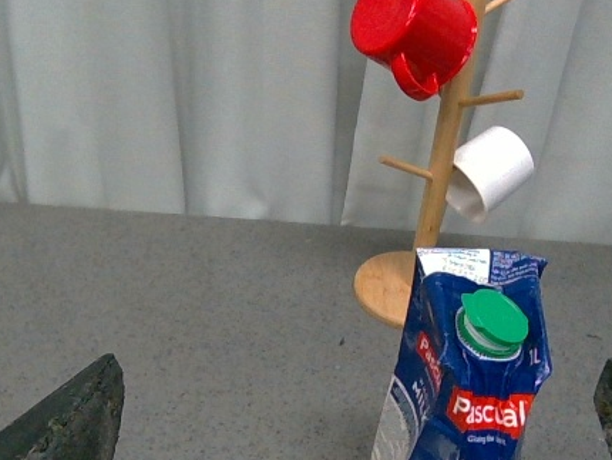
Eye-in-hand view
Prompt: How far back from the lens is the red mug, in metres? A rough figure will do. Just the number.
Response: 0.39

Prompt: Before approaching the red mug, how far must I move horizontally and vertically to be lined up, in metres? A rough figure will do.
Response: right: 0.07; up: 0.02

